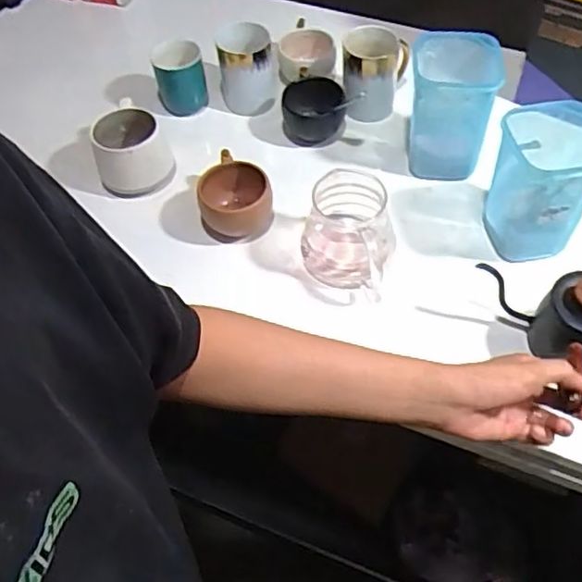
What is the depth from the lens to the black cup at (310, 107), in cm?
81.4
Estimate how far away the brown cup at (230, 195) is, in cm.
72.5
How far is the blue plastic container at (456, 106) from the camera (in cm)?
75.4
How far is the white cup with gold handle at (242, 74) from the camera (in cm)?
83.7
